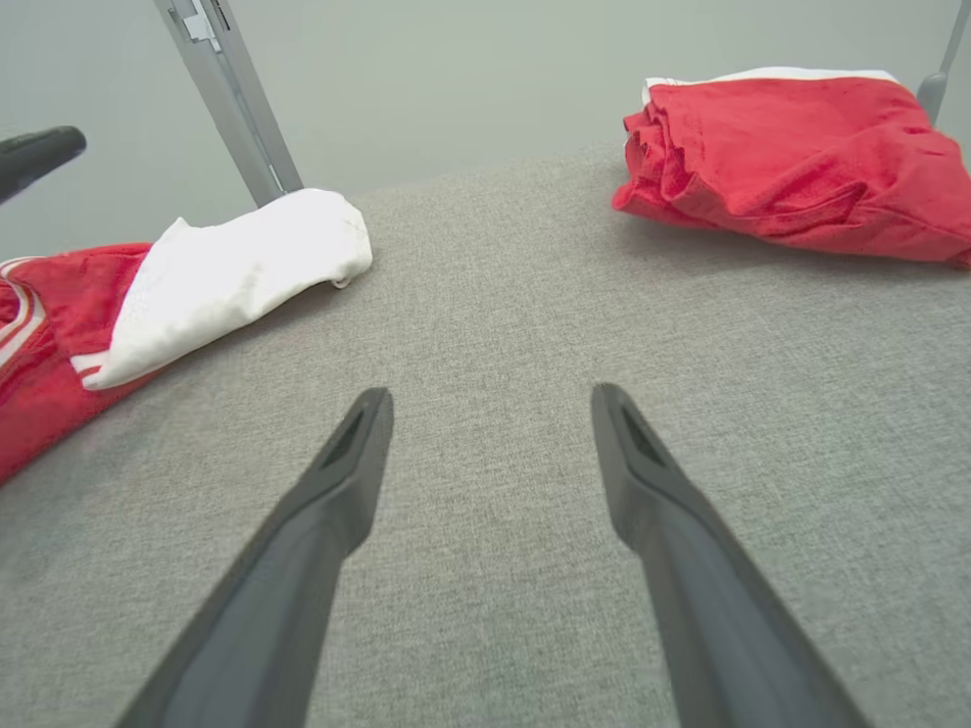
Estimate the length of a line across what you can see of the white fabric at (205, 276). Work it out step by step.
True span ≈ 13.0 cm
Edge pixels: (119, 315), (357, 210)
Apparent span = √((357 - 119)² + (315 - 210)²) = 260 px
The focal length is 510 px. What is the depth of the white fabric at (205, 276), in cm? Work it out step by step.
Distance = focal length · true span / apparent span = 510 · 13.0 / 260 = 25.5 cm
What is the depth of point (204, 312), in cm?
24.1
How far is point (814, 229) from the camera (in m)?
0.22
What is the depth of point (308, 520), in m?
0.07
